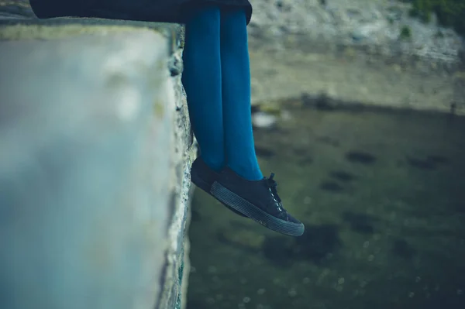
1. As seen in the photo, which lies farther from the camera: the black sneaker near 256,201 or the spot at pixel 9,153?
the black sneaker near 256,201
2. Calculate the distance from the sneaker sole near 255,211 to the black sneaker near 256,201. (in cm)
2.6 cm
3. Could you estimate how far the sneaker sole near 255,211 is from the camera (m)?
1.623 m
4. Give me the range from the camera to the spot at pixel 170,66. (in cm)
130.8 cm
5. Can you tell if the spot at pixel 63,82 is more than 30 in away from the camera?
yep
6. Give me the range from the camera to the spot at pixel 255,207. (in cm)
161.7 cm
